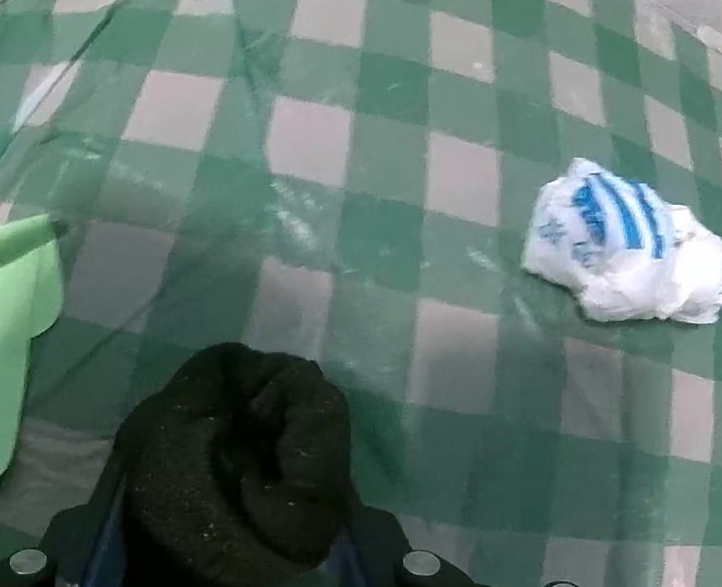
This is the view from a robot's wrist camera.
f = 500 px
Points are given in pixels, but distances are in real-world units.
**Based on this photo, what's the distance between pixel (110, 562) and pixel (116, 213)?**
11.5 centimetres

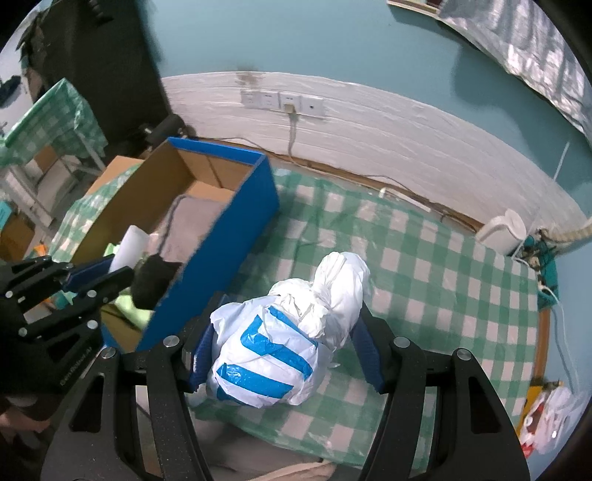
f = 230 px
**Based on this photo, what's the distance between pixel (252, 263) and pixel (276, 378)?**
25.6 centimetres

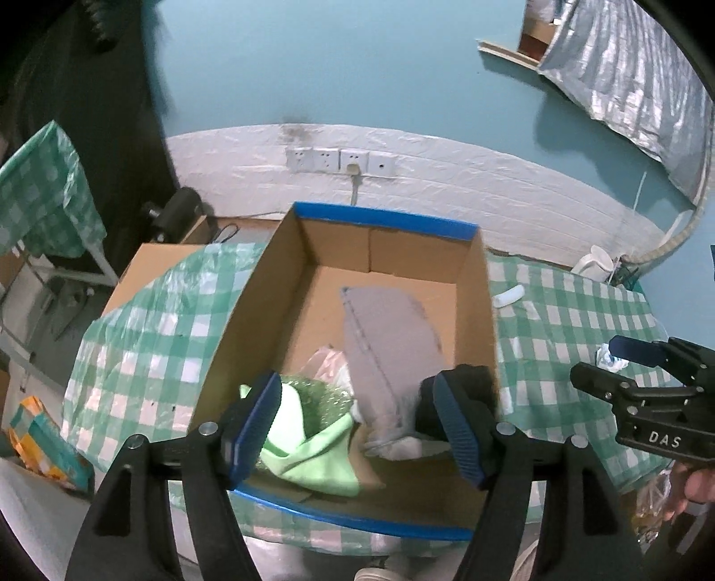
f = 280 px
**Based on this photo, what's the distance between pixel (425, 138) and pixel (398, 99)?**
13.6 centimetres

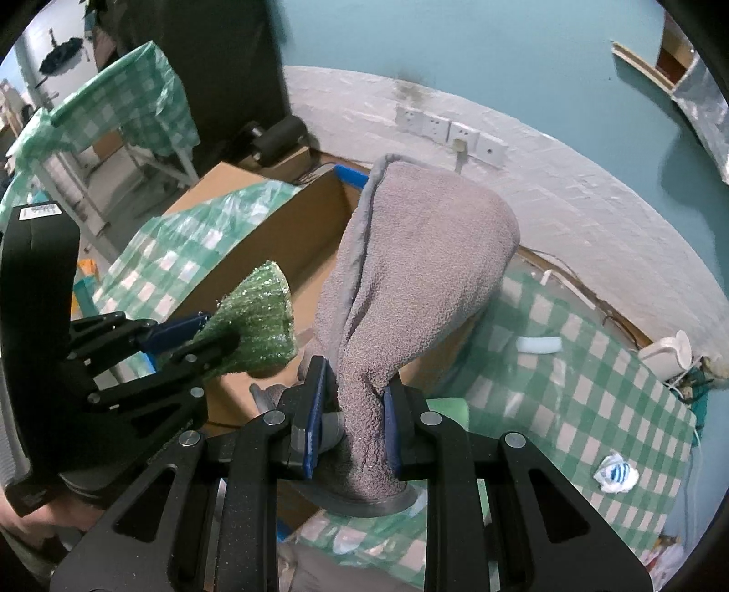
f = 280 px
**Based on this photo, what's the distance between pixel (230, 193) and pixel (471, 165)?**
64.4 centimetres

